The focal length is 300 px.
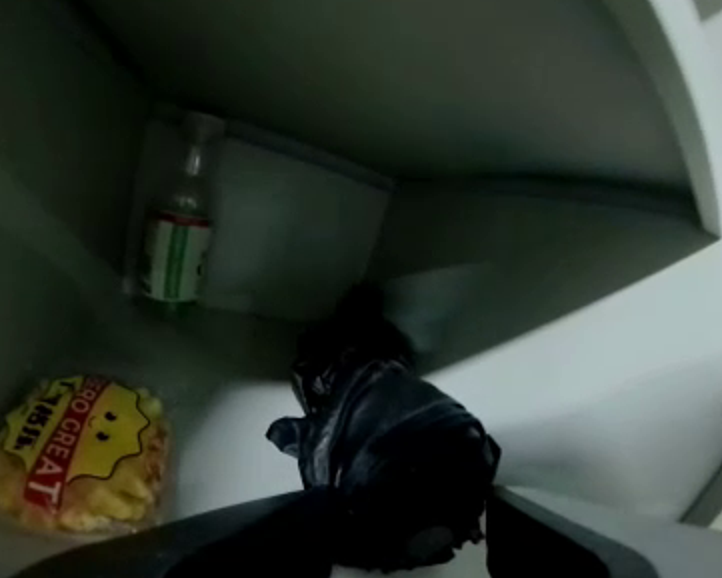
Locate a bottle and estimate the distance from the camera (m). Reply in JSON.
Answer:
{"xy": [175, 233], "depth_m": 0.261}

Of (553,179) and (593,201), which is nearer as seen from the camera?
(593,201)

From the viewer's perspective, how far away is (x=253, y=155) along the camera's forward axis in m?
0.322

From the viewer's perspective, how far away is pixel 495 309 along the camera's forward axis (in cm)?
20.3

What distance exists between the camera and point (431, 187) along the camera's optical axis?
0.319 meters

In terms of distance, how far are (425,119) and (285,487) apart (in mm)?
225

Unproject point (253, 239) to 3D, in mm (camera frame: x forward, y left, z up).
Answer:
(346, 123, 59)

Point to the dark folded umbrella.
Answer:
[385,441]

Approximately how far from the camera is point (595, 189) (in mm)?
153

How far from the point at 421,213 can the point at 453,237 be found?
0.069 metres

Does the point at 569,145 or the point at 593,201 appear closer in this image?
the point at 569,145

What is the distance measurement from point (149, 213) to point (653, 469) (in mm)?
408

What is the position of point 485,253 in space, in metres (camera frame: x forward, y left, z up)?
(0.225, -0.096, 0.030)

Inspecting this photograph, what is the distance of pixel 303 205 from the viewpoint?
1.176ft

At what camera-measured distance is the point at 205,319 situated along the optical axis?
0.311m

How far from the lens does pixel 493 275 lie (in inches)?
8.38

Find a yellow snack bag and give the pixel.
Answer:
(69, 455)

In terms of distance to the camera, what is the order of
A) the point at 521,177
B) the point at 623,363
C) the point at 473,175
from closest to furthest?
the point at 623,363 < the point at 521,177 < the point at 473,175

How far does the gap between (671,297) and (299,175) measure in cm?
35.2

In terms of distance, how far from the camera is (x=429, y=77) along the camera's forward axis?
125 mm
